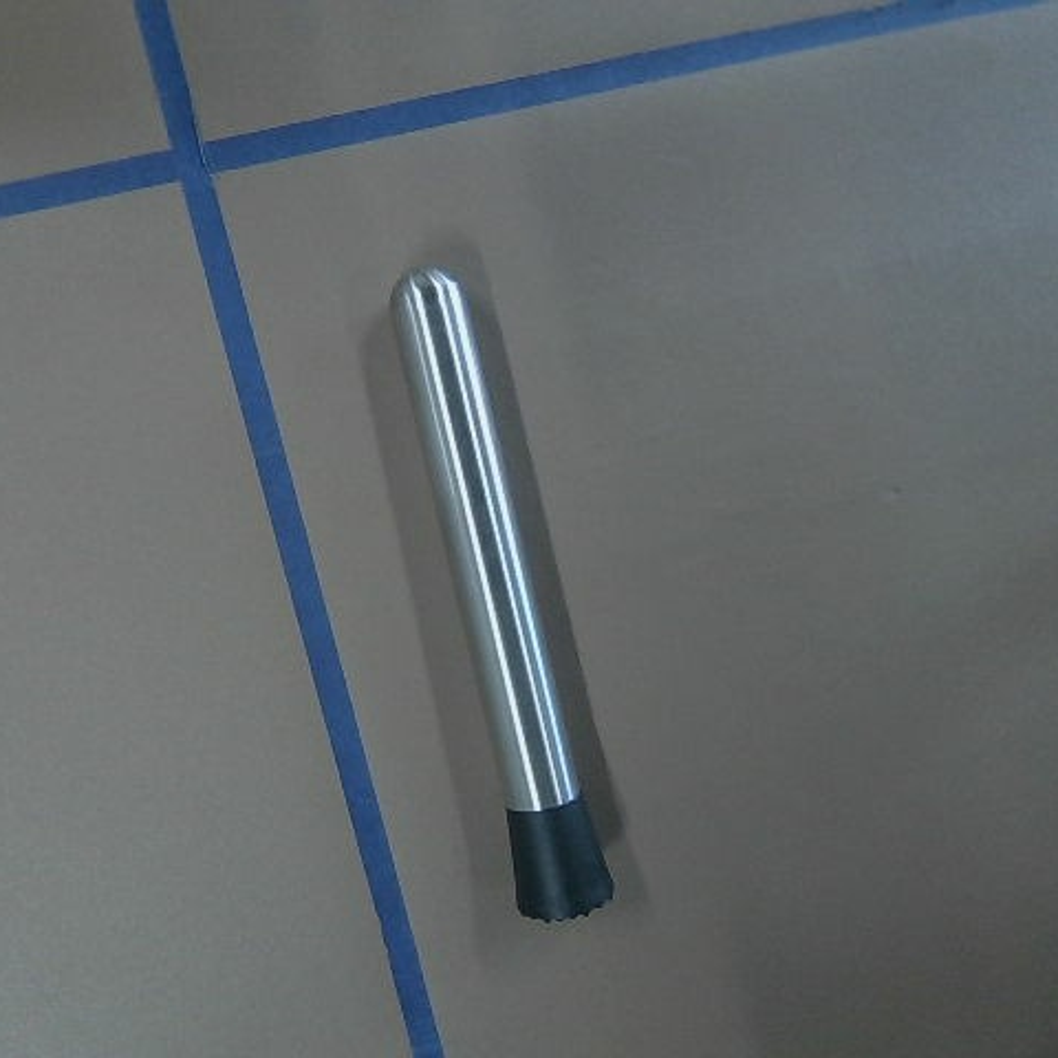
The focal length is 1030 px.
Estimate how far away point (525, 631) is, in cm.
32.5
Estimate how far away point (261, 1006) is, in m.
0.336
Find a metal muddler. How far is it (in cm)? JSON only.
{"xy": [560, 869], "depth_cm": 32.3}
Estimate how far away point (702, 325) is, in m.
0.346
